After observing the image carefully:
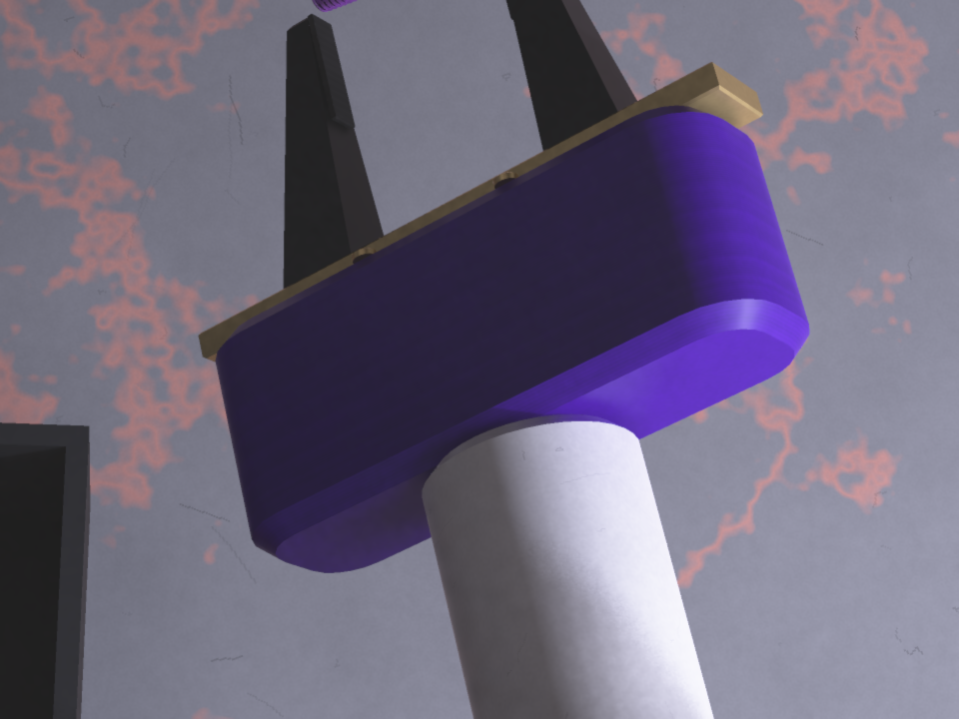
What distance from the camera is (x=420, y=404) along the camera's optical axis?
1.761ft

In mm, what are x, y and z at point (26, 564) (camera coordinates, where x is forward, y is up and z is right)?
(763, -55, -120)

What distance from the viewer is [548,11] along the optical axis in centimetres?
55.9

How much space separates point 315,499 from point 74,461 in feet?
0.549

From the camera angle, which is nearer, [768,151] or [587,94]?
[587,94]

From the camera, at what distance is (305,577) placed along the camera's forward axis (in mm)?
774

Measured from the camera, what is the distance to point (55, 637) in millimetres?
757

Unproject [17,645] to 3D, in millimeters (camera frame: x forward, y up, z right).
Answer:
(756, -75, -122)

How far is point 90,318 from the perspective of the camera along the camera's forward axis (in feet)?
2.590

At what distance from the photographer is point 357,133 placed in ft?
2.678

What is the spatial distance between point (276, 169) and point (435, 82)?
0.176 ft

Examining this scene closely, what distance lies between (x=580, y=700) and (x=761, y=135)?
14.19 inches

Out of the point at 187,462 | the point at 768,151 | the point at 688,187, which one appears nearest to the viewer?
the point at 688,187

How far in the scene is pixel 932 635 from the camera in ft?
2.595

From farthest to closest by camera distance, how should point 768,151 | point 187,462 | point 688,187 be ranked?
point 768,151, point 187,462, point 688,187

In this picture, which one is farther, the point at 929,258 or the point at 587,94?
the point at 929,258

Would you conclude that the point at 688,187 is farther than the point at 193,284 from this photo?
No

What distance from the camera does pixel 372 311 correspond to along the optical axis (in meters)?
0.548

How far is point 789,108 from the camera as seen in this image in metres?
0.836

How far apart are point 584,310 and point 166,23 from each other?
1.080 ft

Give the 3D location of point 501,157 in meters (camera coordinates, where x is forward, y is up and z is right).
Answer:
(0.820, 0.058, 0.006)

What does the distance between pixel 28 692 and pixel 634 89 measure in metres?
0.246

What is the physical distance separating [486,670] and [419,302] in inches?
2.92
